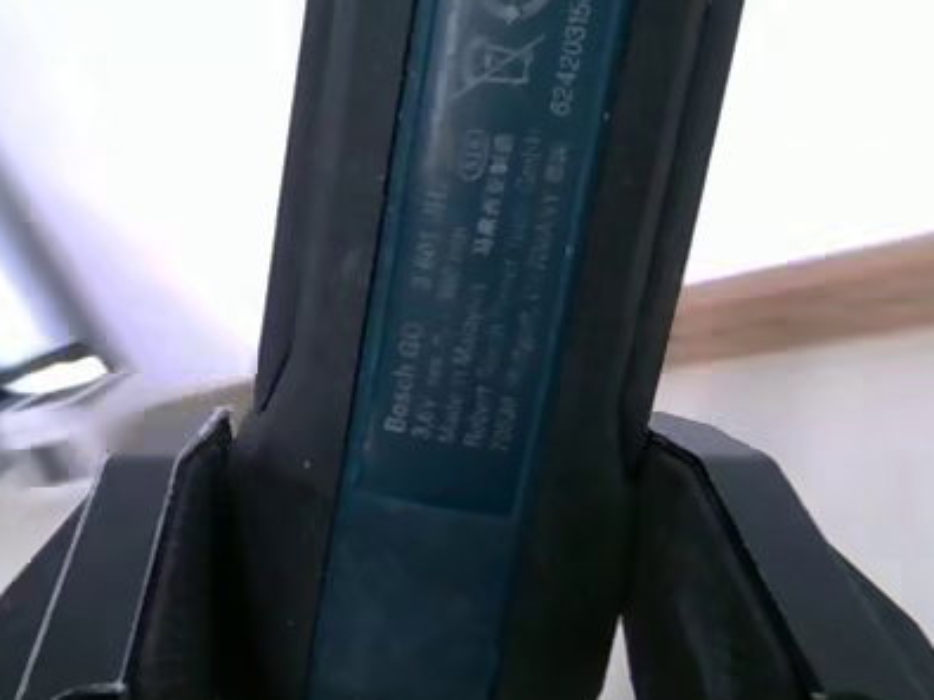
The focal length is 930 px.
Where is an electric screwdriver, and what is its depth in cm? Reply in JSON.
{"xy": [519, 31], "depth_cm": 6.3}
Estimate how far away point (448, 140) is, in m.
0.065
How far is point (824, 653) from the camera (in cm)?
5.9
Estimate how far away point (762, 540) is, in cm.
6.5
